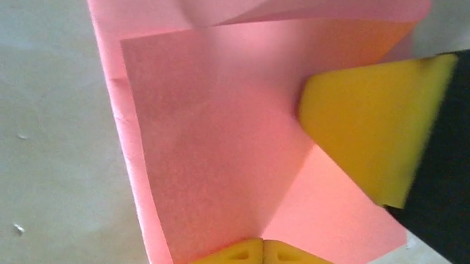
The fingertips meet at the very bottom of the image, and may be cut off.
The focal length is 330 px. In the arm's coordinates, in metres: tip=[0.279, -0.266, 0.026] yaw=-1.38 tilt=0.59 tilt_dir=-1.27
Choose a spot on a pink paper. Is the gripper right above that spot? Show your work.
Pink paper: pixel (217, 147)
Where the gripper would land: (244, 235)
Offset right in the picture ≈ -0.007 m
Offset up in the picture ≈ 0.032 m
Picture right, in the arm's axes = (cos(yaw), sin(yaw)) = (cos(-1.38), sin(-1.38)) = (0.190, -0.982)
Picture up, in the arm's axes = (-sin(yaw), cos(yaw)) = (0.982, 0.190)
Move = offset right · picture right + offset up · picture up = -0.007 · (0.190, -0.982) + 0.032 · (0.982, 0.190) = (0.030, 0.013) m
Target = tip + move = (0.279, -0.266) + (0.030, 0.013) = (0.309, -0.253) m
Distance to move = √(0.030² + 0.013²) = 0.033 m
Lined up (within 0.02 m)? 0.033 ≥ 0.02, so no
